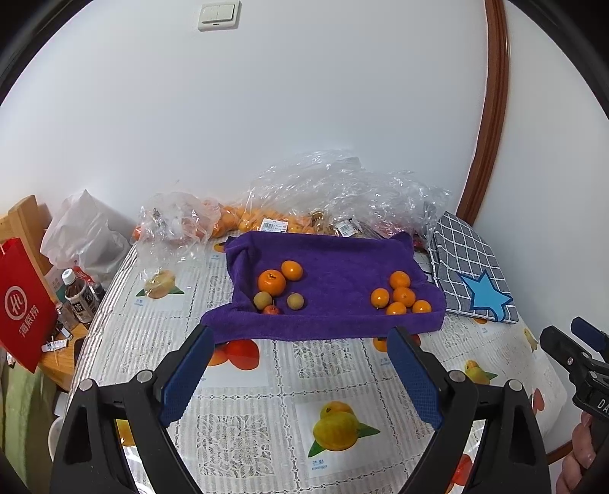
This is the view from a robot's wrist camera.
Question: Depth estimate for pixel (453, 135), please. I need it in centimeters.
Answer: About 51.6 centimeters from the camera.

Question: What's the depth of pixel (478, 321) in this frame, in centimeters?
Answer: Roughly 36.0 centimeters.

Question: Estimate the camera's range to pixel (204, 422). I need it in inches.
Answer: Maybe 7.8 inches.

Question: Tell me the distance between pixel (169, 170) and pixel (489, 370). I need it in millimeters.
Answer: The distance is about 790 millimeters.

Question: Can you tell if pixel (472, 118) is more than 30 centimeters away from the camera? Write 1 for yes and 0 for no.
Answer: 1

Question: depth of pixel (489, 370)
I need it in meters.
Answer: I'd estimate 0.271 meters.

